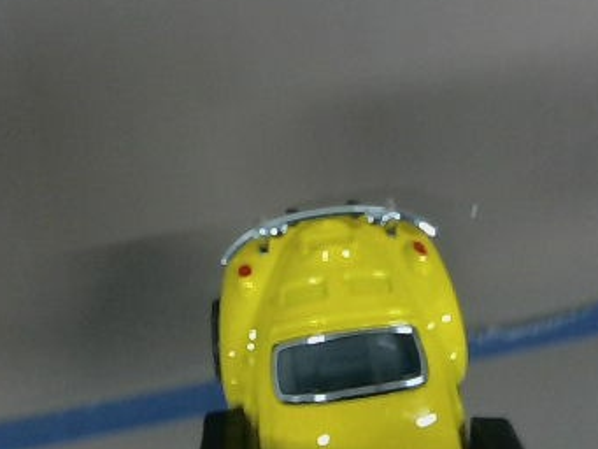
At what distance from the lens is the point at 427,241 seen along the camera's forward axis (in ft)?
0.513

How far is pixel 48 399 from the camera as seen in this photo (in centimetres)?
21.2

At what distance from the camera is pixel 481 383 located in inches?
8.80

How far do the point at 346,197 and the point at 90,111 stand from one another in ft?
0.215

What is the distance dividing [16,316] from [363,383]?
0.104m

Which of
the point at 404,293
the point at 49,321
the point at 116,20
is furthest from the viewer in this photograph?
the point at 49,321

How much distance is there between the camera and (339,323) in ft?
0.465

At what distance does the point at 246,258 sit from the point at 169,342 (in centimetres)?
6.6

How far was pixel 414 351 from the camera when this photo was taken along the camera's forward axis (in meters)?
0.142

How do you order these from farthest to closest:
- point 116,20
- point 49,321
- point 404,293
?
point 49,321 > point 116,20 > point 404,293

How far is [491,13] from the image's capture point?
19.4 cm

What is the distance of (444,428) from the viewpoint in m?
0.139

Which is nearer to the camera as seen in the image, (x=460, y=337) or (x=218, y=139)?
(x=460, y=337)

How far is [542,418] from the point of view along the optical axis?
229mm

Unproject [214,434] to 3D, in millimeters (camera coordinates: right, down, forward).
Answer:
(-14, 35, 137)

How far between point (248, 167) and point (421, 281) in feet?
0.216

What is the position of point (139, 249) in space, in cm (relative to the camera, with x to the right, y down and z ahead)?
(-4.0, 0.6, 20.2)

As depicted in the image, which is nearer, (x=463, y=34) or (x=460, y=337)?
(x=460, y=337)

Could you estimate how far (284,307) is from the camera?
0.472ft

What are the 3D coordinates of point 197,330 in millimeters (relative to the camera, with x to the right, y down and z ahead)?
(-26, 27, 210)

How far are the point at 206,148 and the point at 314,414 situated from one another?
0.264 feet

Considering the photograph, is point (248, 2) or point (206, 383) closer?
point (248, 2)

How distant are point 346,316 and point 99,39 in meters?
0.091
